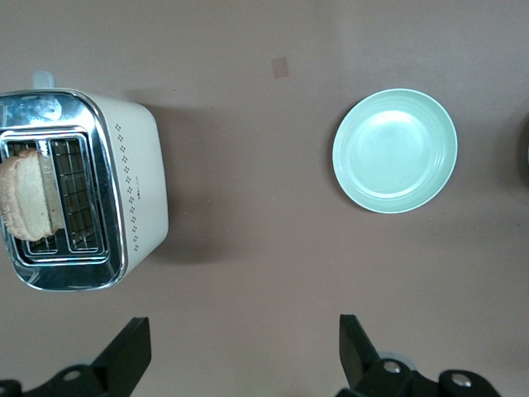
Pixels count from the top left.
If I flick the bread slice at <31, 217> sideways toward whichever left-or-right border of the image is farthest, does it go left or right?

Right.

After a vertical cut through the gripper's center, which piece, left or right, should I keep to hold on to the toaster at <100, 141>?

Left.

